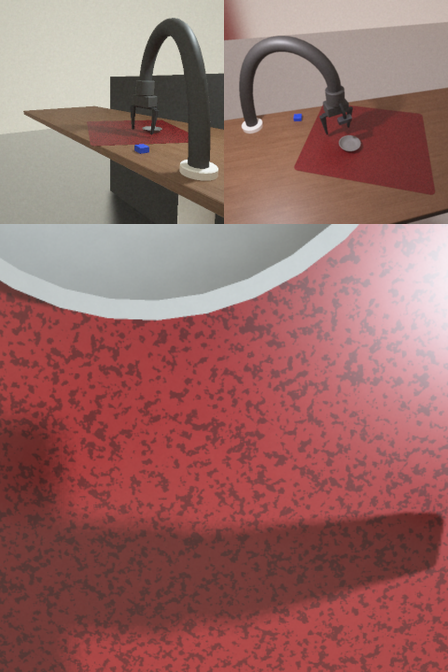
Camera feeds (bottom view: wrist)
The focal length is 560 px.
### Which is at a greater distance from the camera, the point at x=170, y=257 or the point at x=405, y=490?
My answer is the point at x=405, y=490.

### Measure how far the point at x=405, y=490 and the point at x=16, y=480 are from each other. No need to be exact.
Estimated: 80 millimeters.

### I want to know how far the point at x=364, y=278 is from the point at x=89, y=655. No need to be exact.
Somewhere around 100 millimeters.

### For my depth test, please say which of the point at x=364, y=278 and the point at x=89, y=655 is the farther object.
Farther: the point at x=89, y=655

